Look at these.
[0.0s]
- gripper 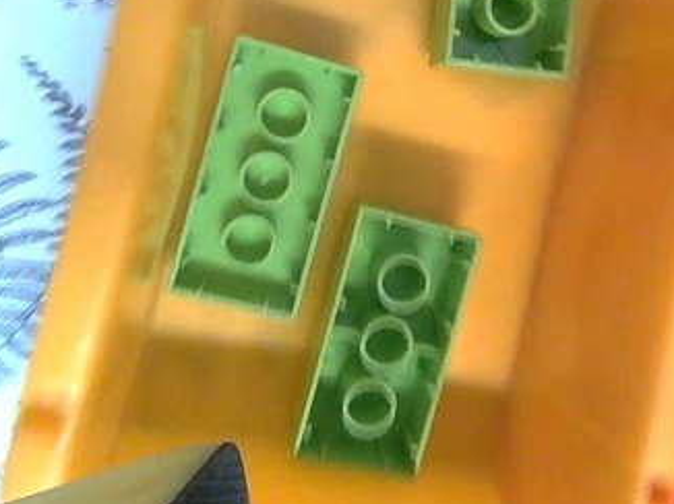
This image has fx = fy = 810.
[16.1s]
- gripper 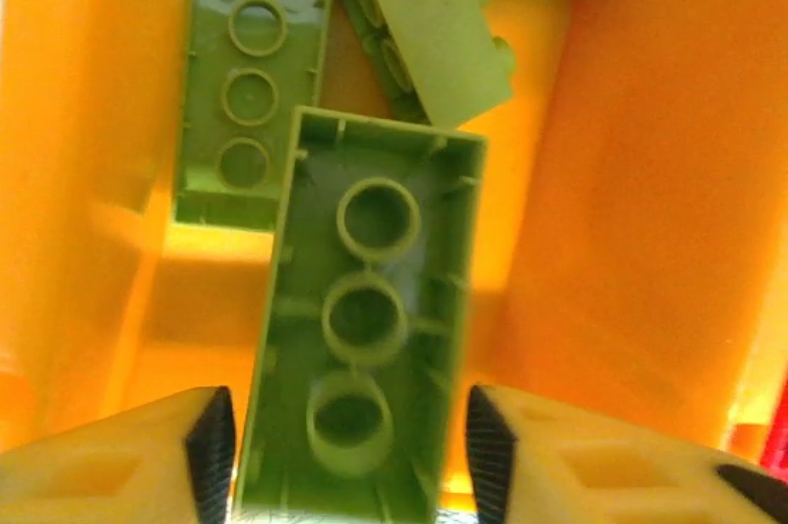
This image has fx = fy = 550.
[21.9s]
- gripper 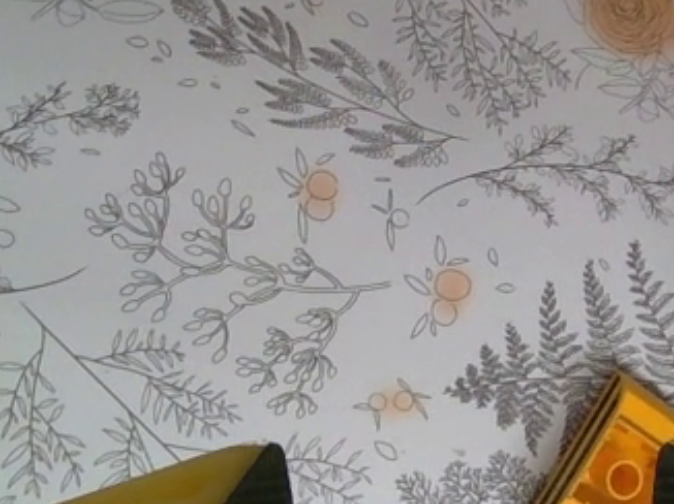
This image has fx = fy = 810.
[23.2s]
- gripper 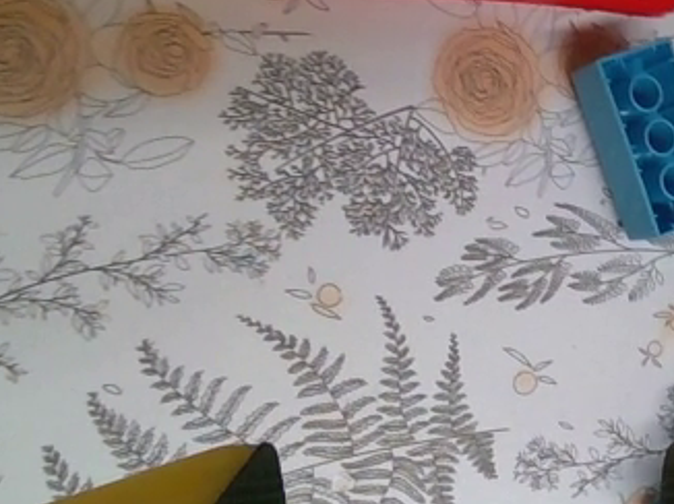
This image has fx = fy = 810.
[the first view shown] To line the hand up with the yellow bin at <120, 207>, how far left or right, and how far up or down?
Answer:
You point straight at the yellow bin at <120, 207> after moving 56 mm to the left and 13 mm up.
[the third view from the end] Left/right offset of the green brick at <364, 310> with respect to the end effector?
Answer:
For the fingers to line up with the green brick at <364, 310>, the hand should shift 3 mm to the right.
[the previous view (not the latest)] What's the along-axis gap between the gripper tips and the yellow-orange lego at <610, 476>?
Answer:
The axial distance from the jaws to the yellow-orange lego at <610, 476> is 133 mm.
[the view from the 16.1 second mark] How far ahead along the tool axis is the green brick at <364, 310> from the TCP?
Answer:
For the fingertips to be even with the green brick at <364, 310>, the arm must advance 20 mm.
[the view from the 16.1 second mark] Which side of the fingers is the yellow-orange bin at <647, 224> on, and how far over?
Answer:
Laterally, the yellow-orange bin at <647, 224> lies away from the gripper tips by 61 mm to the right.
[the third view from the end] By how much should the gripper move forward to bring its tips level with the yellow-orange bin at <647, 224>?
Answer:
The approach depth from the fingertips to the yellow-orange bin at <647, 224> is about 30 mm.
